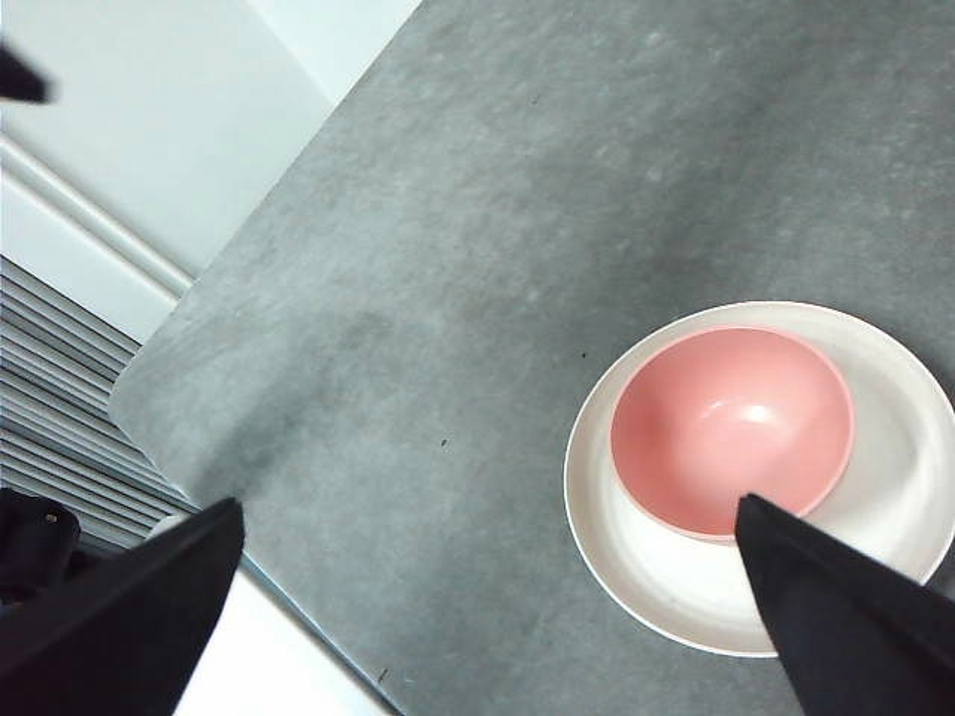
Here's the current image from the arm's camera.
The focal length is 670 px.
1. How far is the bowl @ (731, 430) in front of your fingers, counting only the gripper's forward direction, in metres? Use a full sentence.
The approach-axis offset between the TCP and the bowl @ (731, 430) is 0.248 metres.
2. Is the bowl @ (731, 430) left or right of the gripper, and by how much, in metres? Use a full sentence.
Lining my fingers up with the bowl @ (731, 430) takes a sideways move of 0.142 metres to the right.
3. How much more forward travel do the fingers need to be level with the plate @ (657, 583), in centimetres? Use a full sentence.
Moving straight along its axis, the tool tip reaches the level of the plate @ (657, 583) after 19.4 centimetres.
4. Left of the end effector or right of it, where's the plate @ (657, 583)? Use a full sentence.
For alignment with the plate @ (657, 583), the direction of travel is right.
